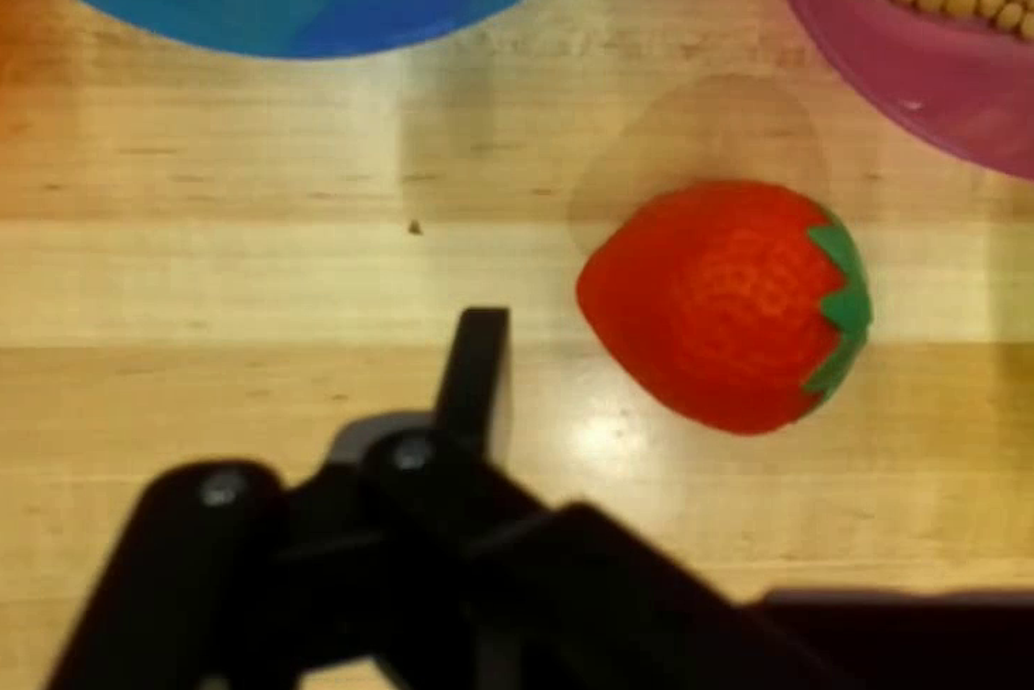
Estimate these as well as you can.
[INFO] width across the strawberry near column 722, row 296: 4.6 centimeters
[INFO] distance from camera to the strawberry near column 722, row 296: 17.0 centimeters
